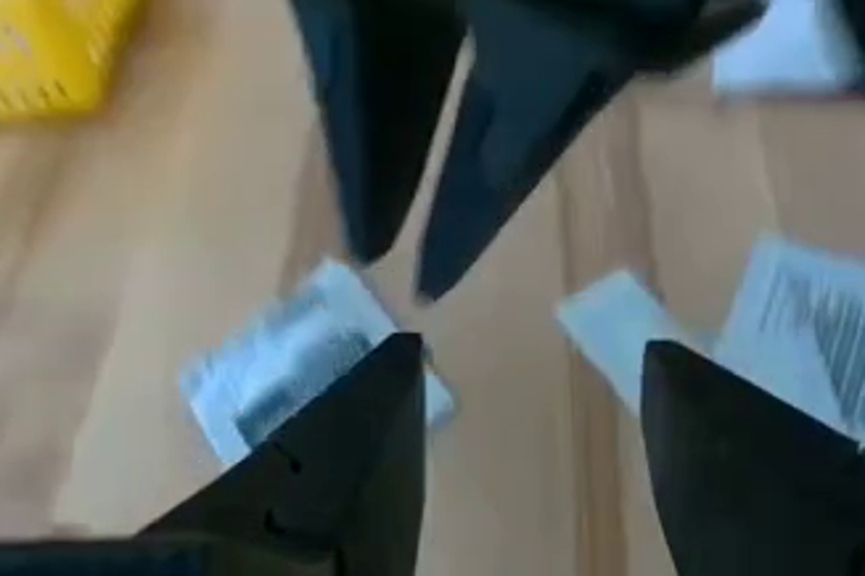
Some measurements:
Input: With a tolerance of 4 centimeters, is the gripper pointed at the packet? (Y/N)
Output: N
